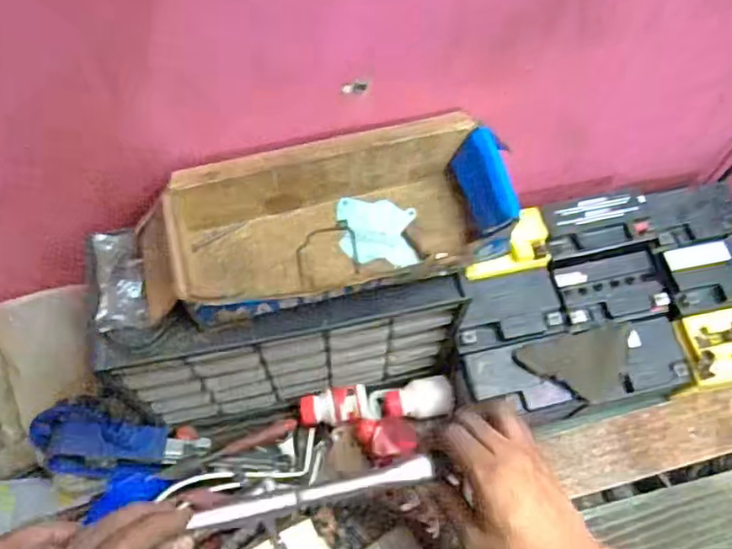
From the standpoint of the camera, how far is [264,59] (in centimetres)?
44.1

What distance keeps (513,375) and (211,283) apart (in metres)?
0.288

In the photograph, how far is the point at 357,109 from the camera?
49.6 cm

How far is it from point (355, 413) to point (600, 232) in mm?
307

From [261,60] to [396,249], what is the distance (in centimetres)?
17.5

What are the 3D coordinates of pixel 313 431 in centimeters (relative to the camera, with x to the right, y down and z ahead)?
(-5.2, 15.7, 62.2)

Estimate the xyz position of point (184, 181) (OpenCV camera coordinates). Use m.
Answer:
(-0.134, -0.069, 0.459)

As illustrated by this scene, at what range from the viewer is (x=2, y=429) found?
59.4 cm

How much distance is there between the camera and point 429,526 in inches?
22.92

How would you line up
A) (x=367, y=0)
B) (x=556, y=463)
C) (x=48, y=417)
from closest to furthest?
(x=367, y=0) → (x=48, y=417) → (x=556, y=463)

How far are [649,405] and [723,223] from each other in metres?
0.210

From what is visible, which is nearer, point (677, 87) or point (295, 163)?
point (295, 163)

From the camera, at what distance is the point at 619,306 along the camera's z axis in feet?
2.028

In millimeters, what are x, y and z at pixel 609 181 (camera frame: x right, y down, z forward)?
(271, -104, 691)

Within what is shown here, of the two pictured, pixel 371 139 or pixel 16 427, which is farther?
pixel 16 427

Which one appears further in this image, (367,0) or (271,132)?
(271,132)

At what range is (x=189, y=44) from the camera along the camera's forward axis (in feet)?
1.362

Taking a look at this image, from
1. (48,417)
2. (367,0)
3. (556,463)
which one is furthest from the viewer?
(556,463)

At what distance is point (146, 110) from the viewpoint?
0.458 m

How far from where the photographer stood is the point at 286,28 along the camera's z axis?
428 mm

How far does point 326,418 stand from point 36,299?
0.303 meters

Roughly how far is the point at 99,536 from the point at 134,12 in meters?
0.310

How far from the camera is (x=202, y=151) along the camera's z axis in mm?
501
